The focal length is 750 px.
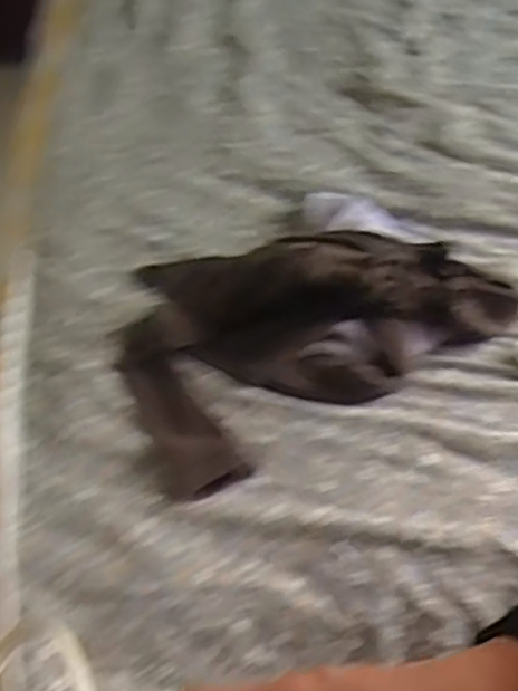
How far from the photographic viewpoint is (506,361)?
3.151 feet

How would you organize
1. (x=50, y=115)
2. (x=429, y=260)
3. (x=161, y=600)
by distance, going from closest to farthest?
1. (x=161, y=600)
2. (x=429, y=260)
3. (x=50, y=115)

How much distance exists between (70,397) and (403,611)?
1.528ft

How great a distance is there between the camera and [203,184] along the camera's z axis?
3.801 ft

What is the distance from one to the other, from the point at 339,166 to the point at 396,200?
106mm

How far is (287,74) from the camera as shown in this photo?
53.85 inches

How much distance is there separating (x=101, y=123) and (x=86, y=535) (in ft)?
2.459

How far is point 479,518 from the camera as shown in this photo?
2.677 ft

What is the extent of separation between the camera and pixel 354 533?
2.655 ft

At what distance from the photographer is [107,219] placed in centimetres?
112.6

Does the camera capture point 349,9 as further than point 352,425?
Yes

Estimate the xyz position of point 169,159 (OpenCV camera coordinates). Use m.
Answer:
(-0.145, -0.301, 1.218)

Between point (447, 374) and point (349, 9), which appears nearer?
point (447, 374)

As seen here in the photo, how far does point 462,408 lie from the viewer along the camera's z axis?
0.922m

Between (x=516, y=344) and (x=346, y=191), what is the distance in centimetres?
35.7

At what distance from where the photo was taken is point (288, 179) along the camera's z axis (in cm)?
117.2

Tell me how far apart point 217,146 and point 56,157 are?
28.1cm

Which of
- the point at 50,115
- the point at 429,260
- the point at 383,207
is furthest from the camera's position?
the point at 50,115

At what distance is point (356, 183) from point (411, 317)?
296 millimetres

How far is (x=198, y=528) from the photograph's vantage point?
0.823 m

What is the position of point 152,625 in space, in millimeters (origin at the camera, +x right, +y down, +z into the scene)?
(-111, 293, 791)

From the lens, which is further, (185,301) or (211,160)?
(211,160)

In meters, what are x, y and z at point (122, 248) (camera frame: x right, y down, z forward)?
(-0.199, -0.141, 1.102)
